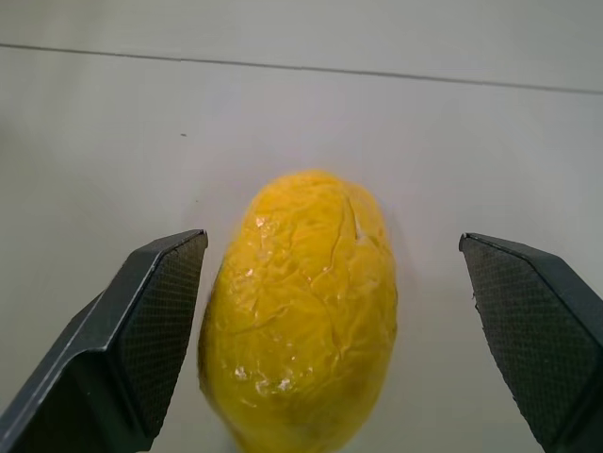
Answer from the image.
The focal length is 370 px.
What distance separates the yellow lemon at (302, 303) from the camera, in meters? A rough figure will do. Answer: 0.07
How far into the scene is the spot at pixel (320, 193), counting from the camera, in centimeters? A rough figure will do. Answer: 10
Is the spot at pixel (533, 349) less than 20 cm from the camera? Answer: Yep.
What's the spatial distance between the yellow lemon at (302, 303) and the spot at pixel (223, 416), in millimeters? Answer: 28
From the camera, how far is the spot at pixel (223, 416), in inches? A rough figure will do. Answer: 3
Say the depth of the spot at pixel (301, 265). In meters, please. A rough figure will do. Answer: 0.08
